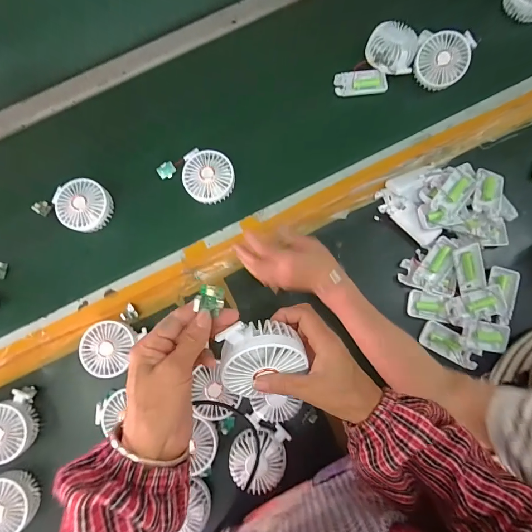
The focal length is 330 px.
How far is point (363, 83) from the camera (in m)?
0.605
